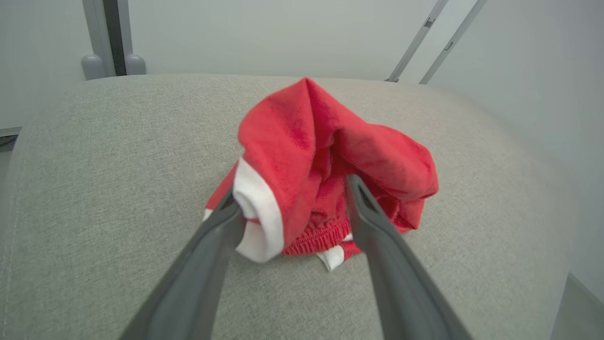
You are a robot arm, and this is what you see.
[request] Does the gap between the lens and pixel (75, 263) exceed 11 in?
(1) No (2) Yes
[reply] (1) No
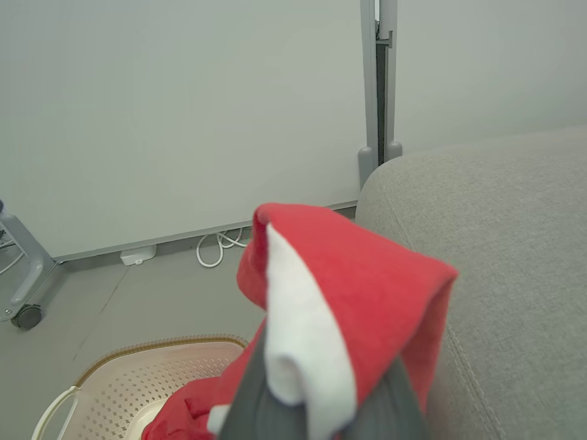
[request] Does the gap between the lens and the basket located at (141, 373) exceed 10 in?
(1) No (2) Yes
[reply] (2) Yes
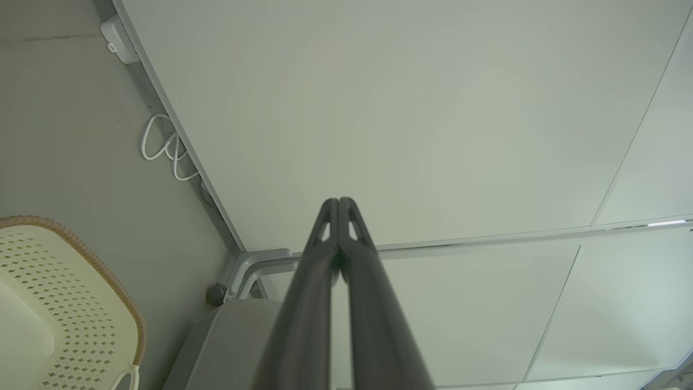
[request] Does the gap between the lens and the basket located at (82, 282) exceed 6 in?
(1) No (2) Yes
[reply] (2) Yes
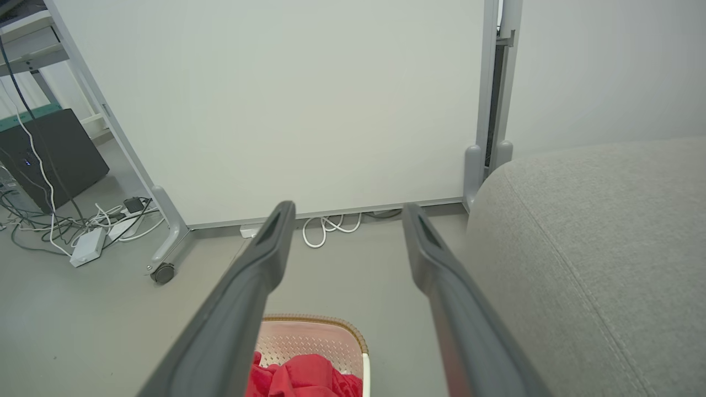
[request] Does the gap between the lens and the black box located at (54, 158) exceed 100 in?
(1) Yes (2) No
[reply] (2) No
